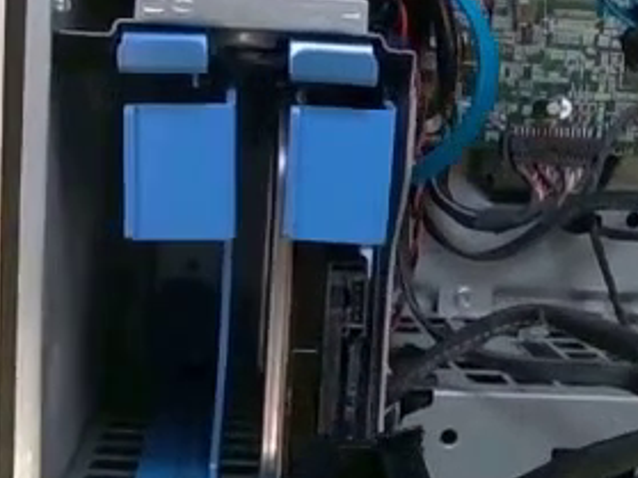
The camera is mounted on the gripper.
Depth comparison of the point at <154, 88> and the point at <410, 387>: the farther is the point at <410, 387>.
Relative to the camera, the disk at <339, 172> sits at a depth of 0.174 meters.
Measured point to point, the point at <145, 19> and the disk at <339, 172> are 0.047 meters apart.
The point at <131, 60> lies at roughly 0.163 meters from the camera.
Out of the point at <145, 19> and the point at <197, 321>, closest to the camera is the point at <145, 19>.
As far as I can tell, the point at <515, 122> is 0.317 meters from the camera.
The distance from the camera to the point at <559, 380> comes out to 0.260 meters.
